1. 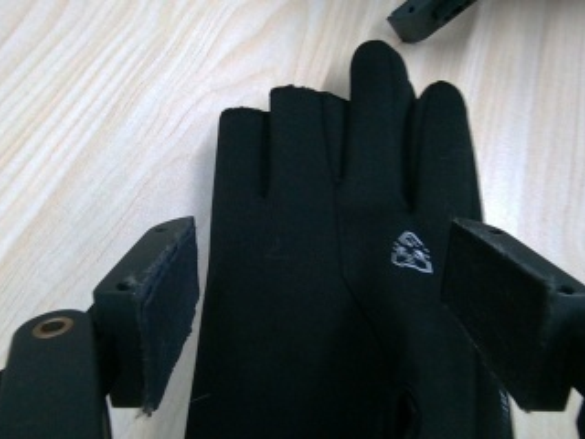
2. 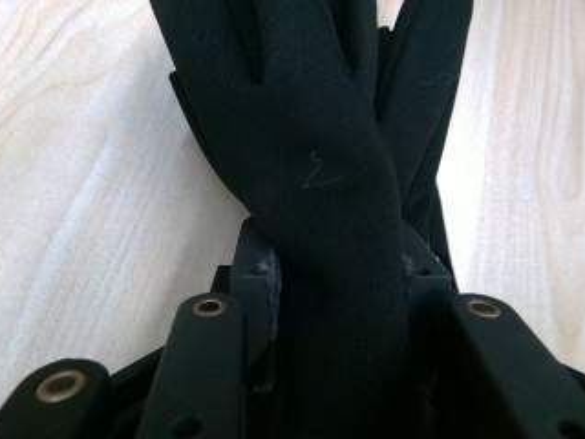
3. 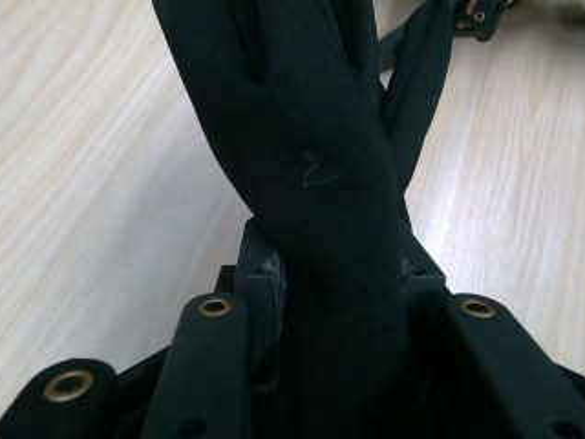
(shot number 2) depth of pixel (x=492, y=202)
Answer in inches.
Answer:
5.6
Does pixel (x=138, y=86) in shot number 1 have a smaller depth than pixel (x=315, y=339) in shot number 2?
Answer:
no
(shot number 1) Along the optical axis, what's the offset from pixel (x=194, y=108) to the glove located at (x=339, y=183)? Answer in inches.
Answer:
-1.4
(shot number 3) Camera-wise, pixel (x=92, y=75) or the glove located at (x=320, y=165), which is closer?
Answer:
glove located at (x=320, y=165)
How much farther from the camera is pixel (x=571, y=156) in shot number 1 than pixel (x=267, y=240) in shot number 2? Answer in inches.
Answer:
4.2
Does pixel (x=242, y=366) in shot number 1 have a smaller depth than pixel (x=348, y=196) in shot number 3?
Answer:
no
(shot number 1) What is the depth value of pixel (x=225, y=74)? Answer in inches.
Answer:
7.4
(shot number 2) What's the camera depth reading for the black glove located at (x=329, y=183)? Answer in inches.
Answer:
3.1
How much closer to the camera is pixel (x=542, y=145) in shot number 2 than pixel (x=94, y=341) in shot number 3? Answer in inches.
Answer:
1.1
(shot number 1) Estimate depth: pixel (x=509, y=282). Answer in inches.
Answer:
3.0
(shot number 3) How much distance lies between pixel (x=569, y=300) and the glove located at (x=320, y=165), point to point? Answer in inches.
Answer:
8.7
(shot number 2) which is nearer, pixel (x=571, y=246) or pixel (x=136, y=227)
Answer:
pixel (x=136, y=227)
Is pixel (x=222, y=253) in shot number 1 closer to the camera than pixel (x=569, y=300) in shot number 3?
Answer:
yes
